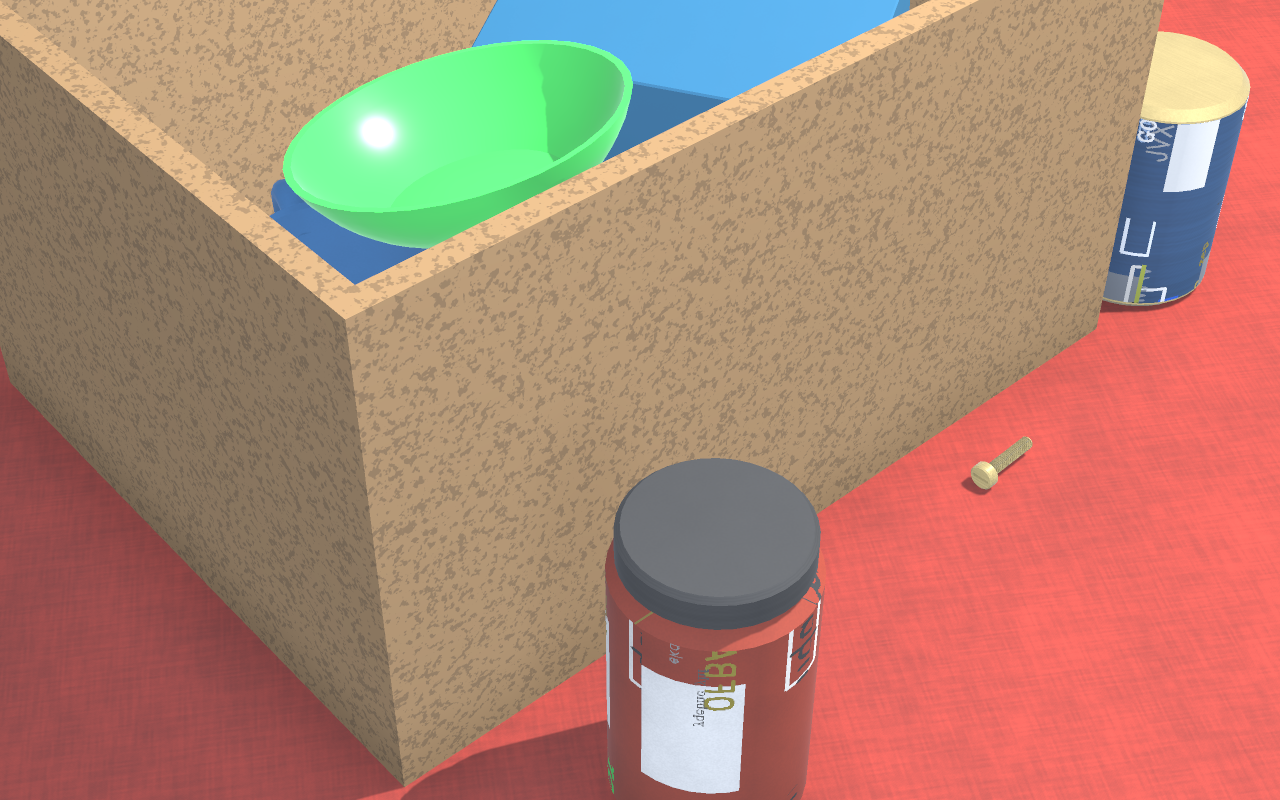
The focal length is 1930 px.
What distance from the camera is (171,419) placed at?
72.1 cm

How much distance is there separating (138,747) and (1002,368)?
0.402 metres

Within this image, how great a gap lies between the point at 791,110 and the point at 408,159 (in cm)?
16.9

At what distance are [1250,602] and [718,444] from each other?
0.229m

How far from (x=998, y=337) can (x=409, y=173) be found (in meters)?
0.270

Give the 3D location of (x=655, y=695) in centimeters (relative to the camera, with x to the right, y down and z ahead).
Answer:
(0.5, 9.7, 63.2)

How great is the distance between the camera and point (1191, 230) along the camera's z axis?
2.909 ft

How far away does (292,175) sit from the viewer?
0.695m

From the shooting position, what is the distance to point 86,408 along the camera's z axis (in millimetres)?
800

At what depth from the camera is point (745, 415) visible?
734mm

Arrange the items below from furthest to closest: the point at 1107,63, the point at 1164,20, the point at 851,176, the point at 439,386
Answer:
the point at 1164,20
the point at 1107,63
the point at 851,176
the point at 439,386

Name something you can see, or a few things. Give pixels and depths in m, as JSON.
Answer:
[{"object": "bolt", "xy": [991, 470], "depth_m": 0.817}]

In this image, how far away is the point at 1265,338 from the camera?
0.899m

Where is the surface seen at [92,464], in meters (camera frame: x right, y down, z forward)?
(-0.235, 0.028, 0.830)

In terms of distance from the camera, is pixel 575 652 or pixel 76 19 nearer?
pixel 575 652

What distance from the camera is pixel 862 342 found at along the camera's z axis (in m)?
0.765

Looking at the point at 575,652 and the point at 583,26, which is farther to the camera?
the point at 583,26

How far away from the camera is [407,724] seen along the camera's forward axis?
2.251 feet
